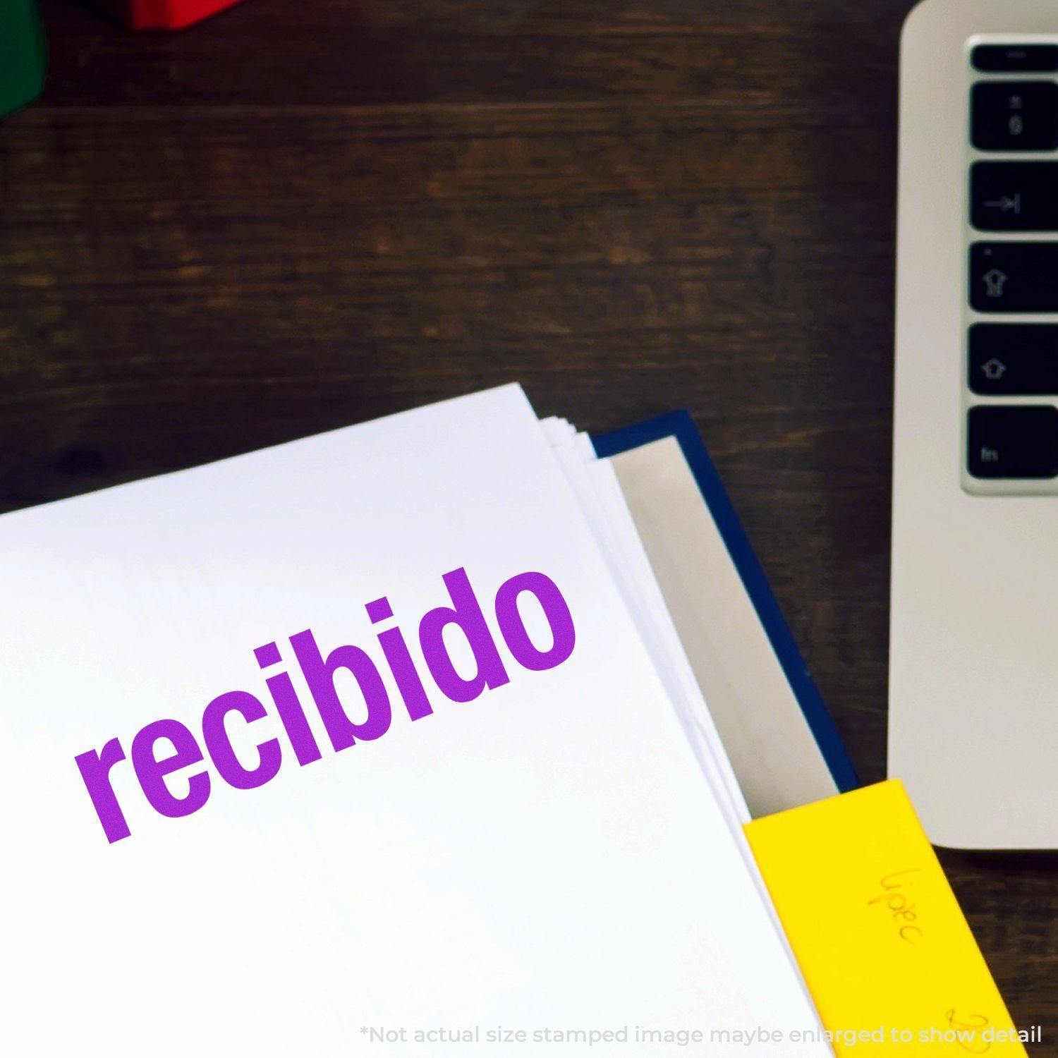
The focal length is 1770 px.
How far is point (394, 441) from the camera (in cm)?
38.9
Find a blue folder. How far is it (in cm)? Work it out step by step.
Location: (747, 575)
Edge pixels: (655, 420), (858, 785)
Size in pixels = sqrt((858 - 655)^2 + (785 - 420)^2) = 418 px
Real size ≈ 9.8 cm
Distance = focal length * real size / size in pixels = 1770 * 9.8 / 418 = 41.5 cm
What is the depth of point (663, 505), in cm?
41.3
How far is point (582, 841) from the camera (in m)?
0.38
